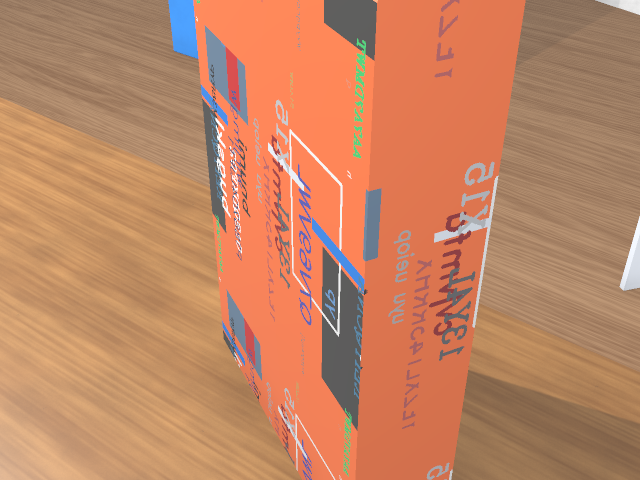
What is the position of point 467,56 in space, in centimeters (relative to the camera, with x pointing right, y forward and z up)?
(4.8, 26.3, 6.0)

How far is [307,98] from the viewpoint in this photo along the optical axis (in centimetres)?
30.4

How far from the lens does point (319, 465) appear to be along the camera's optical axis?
413 millimetres

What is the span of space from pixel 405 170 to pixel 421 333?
0.270 ft

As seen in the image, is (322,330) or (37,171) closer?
(322,330)

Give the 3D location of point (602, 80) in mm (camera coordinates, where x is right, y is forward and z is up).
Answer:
(872, 2478, 492)

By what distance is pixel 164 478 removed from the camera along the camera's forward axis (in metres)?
0.453

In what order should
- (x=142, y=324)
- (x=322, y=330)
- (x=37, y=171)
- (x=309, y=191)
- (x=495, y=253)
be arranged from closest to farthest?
(x=309, y=191) → (x=322, y=330) → (x=142, y=324) → (x=37, y=171) → (x=495, y=253)

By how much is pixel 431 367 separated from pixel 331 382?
0.047 metres

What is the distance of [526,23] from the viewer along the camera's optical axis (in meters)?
2.867

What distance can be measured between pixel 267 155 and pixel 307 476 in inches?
7.27

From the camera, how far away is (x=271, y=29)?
12.60 inches

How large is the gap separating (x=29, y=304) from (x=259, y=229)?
0.824ft

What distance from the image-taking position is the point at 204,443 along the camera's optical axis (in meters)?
0.473

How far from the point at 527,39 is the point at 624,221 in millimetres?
1100

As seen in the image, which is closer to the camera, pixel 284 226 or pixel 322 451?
pixel 284 226

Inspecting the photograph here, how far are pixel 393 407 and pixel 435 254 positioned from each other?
0.080m

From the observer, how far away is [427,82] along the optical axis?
261 millimetres

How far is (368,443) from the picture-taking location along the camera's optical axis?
35.6 cm

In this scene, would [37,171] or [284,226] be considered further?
[37,171]

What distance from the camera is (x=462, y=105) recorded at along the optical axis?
0.273 metres

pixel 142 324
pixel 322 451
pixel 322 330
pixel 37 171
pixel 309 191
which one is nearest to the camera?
pixel 309 191

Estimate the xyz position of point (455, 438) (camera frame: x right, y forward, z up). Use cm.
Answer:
(6.5, 38.5, -9.5)
